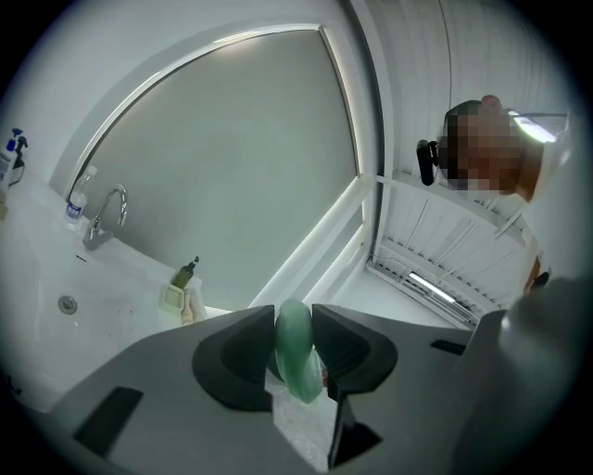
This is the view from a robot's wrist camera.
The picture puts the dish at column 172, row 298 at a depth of 41.2cm.
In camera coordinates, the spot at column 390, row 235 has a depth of 243.3cm.
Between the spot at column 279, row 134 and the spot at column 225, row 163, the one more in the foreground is the spot at column 225, row 163.
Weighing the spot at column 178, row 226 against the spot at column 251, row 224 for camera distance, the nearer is the spot at column 178, row 226.
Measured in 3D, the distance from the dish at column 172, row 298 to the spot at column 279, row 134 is 100.2cm.
